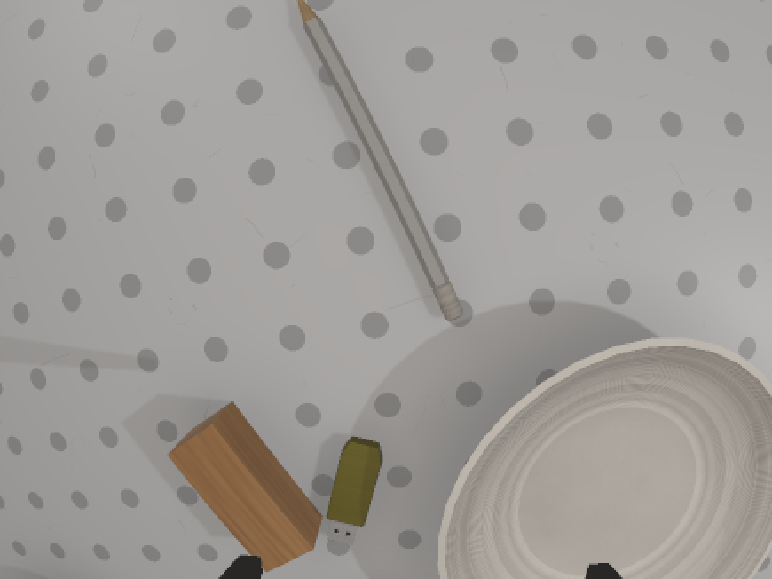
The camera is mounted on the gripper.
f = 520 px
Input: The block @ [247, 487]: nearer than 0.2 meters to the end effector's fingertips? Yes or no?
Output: yes
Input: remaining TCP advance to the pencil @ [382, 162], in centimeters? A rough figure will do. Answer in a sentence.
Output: In the gripper's forward direction, the gap from the tips to the pencil @ [382, 162] measures 11 centimeters.
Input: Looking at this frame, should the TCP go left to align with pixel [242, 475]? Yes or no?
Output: yes
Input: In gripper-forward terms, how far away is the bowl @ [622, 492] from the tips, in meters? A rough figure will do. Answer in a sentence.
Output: The gripper's remaining advance to be level with the bowl @ [622, 492] is 0.11 meters.
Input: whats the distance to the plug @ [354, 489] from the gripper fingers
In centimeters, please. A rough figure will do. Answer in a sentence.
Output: The straight-line distance between the gripper tips and the plug @ [354, 489] is 11 centimeters.
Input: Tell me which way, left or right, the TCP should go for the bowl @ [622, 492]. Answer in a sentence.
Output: To grasp the bowl @ [622, 492], the jaws have to slide right.
